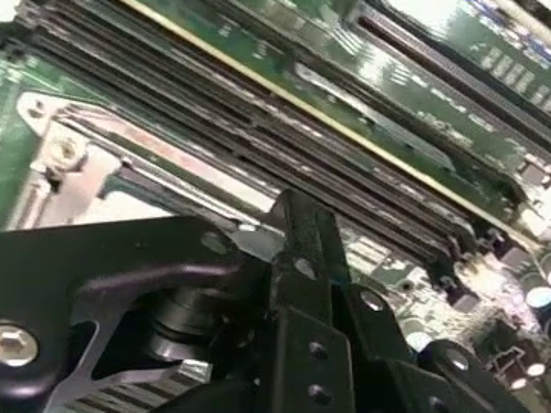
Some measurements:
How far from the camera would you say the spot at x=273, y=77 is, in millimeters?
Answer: Estimated at 161 mm.
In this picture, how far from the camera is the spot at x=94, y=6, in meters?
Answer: I'd say 0.154 m.
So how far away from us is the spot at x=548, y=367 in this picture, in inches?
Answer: The camera is 8.6 in from the spot at x=548, y=367.
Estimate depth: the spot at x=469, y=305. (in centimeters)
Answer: About 18.2 cm from the camera.
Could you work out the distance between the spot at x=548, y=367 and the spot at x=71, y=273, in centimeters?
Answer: About 19.2 cm.
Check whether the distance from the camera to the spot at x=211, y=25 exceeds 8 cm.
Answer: Yep.
